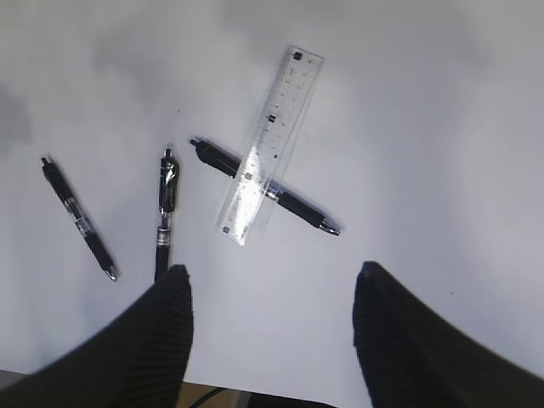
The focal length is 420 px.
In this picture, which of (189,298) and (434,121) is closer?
(189,298)

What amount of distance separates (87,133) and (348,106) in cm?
26.0

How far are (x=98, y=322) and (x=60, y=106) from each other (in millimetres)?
235

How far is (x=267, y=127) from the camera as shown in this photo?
0.33m

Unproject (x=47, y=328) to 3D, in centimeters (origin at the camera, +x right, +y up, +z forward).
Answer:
(-27.0, -16.8, 50.3)

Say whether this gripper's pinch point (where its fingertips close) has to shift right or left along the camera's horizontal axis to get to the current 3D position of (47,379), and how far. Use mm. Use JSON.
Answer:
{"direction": "left", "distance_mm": 35}

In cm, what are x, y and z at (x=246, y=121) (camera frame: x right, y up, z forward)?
(-2.2, 5.4, 34.0)

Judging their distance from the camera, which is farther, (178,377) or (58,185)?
(58,185)

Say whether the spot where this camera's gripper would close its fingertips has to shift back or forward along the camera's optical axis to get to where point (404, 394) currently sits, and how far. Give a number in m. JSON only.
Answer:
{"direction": "back", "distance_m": 0.039}

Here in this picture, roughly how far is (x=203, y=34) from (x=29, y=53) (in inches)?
8.08

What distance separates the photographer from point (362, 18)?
0.29 m

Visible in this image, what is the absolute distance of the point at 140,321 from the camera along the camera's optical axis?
0.282 ft

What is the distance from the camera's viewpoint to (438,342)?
78 mm

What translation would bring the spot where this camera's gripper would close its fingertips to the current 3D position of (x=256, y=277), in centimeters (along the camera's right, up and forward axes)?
(-1.4, -5.3, 24.6)

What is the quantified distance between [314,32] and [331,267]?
180 millimetres

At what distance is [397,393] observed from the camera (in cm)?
8.6

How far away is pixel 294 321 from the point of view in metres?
0.36

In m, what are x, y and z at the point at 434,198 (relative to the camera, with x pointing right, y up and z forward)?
(0.113, -0.007, 0.293)

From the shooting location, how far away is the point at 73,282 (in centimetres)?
46.6

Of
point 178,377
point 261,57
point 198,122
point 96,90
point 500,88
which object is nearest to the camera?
point 178,377

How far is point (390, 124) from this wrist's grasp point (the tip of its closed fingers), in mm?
205

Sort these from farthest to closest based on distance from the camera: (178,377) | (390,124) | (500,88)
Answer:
1. (390,124)
2. (500,88)
3. (178,377)

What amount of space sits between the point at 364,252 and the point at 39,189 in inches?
13.93

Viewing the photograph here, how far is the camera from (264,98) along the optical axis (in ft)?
1.08

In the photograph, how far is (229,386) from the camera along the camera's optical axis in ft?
1.33

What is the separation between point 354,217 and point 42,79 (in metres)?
0.34

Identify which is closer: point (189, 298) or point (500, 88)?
point (189, 298)
